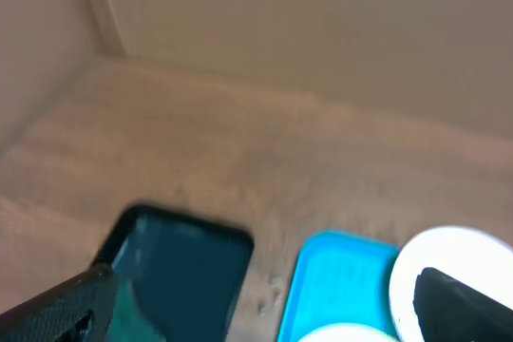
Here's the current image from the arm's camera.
The approach depth from the fingertips to the blue tray at (337, 294) is about 8.4 in.
For the fingers to point right at the blue tray at (337, 294), the wrist-cam view says move down.
Aligning the TCP with the blue tray at (337, 294) requires a shift to the right.
